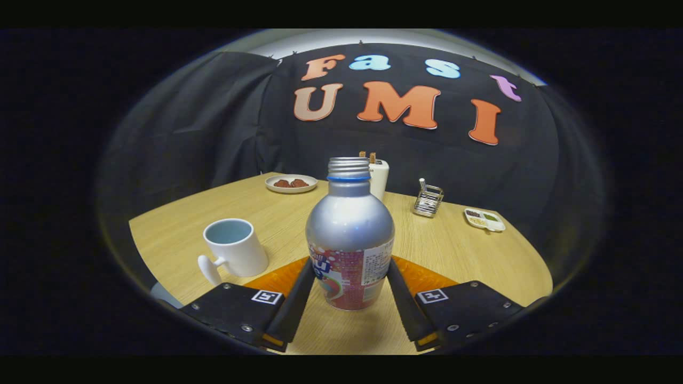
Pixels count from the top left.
Q: Before I do anything, I need to know how wide the uncapped silver bottle is. Measure in cm. No need to be exact.
A: around 6cm
Q: What distance separates the table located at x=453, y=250 from the uncapped silver bottle located at x=349, y=234? Measure in cm. No need to be exact.
A: around 36cm
Q: I want to know how far the uncapped silver bottle is from the camera. Measure in cm. No need to be exact.
A: around 10cm
